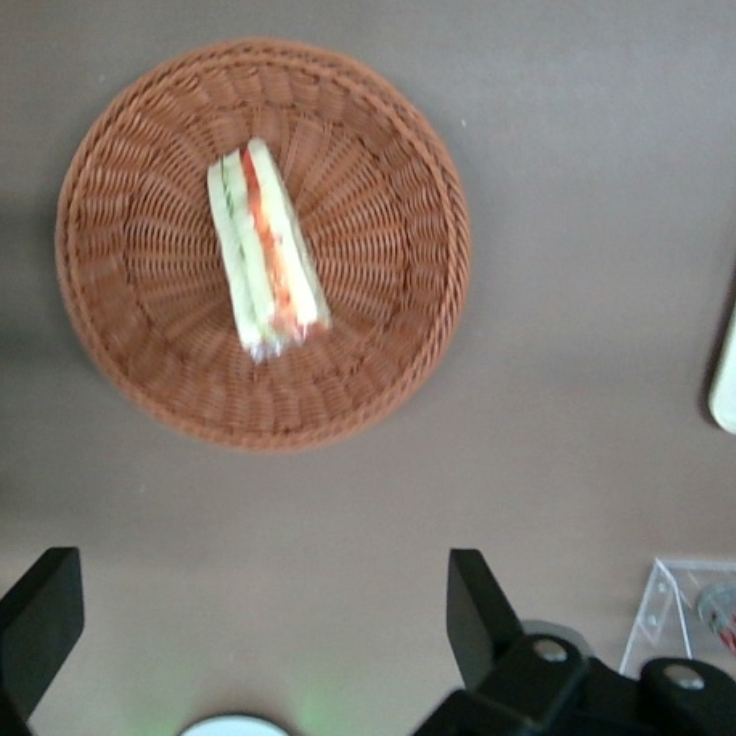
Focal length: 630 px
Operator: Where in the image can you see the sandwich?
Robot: <264, 253>
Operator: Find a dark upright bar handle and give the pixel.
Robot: Not in this picture
